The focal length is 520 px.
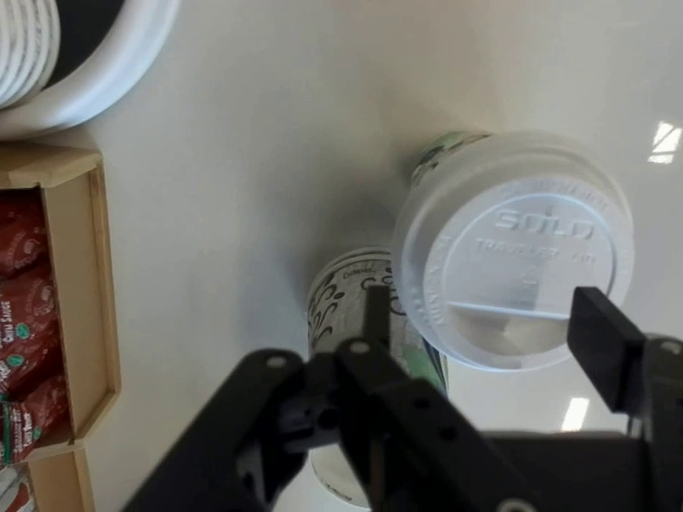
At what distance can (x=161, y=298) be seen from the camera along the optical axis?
0.339 meters

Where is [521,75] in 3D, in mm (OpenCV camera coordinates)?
(96, -96, 270)

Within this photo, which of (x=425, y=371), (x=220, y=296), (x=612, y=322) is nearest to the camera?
(x=612, y=322)

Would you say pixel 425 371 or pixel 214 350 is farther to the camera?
pixel 214 350

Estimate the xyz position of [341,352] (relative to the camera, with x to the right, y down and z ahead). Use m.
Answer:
(0.000, 0.022, 0.121)

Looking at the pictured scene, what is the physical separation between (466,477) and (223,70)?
0.841 ft

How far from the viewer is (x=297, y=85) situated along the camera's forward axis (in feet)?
0.919

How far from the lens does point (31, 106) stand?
26.6cm

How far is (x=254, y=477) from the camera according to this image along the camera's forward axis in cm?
9.6

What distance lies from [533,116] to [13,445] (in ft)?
1.087

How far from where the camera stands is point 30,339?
283 mm

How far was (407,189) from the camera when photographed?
0.299m

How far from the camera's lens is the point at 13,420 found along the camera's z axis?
289 mm

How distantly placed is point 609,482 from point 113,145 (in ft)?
0.962

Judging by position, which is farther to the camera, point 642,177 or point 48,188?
point 642,177

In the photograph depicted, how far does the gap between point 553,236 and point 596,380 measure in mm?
52

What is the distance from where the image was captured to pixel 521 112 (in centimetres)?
27.8

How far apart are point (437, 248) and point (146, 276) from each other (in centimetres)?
22.3

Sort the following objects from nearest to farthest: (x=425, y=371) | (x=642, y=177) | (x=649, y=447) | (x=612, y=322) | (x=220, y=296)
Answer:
1. (x=649, y=447)
2. (x=612, y=322)
3. (x=425, y=371)
4. (x=642, y=177)
5. (x=220, y=296)

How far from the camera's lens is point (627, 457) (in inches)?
3.38

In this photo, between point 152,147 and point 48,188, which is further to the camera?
point 152,147

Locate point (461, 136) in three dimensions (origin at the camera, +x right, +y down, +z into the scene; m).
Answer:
(0.064, -0.064, 0.274)
